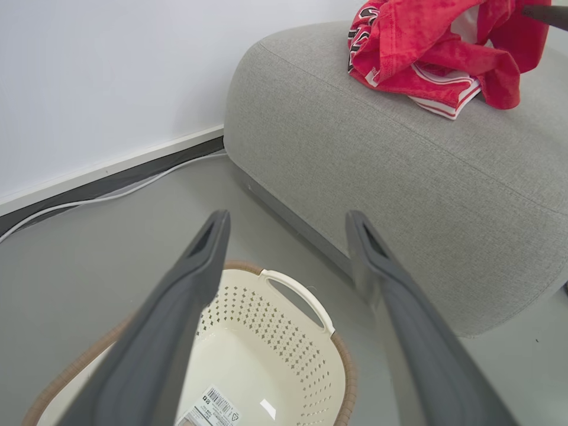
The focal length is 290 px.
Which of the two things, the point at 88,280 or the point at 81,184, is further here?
the point at 81,184

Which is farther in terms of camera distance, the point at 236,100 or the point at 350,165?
the point at 236,100

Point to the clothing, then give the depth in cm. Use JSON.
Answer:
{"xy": [419, 54], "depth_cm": 29.1}

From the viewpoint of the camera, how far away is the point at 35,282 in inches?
15.40

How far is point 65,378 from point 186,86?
1.522ft

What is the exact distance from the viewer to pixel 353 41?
35.1 centimetres

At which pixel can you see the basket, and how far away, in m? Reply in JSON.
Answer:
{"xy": [265, 319], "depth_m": 0.382}

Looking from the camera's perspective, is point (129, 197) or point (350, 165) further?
point (129, 197)

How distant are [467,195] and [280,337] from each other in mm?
277

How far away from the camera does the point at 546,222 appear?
27.5cm

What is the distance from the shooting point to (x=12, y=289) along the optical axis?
0.377 metres

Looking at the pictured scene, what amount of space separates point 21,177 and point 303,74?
42.9cm

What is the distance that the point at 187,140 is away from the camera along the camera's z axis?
1.918 ft

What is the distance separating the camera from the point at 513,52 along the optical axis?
317 millimetres

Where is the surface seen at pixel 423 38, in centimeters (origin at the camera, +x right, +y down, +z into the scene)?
(14.3, -18.0, 29.1)

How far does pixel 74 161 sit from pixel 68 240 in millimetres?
126

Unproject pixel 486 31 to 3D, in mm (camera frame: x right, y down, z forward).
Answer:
(220, -198, 306)

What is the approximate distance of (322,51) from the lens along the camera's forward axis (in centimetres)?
38.8

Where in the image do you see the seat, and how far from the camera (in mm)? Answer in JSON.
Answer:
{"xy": [432, 178], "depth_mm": 312}

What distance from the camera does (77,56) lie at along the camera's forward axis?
0.361m
